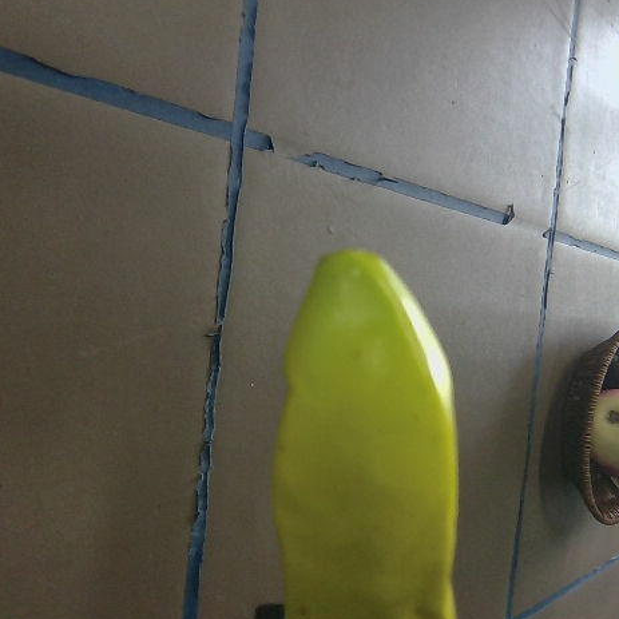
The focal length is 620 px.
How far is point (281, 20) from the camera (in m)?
0.356
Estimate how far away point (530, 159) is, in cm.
57.2
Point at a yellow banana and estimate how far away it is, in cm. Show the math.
Pixel: (365, 460)
Edges: (278, 437), (455, 437)
Size in pixels = 455 − 278 = 177 px
Real size ≈ 3.4 cm
Distance from the camera = focal length × real size ÷ size in pixels = 620 × 3.4 ÷ 177 = 11.9 cm
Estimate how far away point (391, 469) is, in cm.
11.3
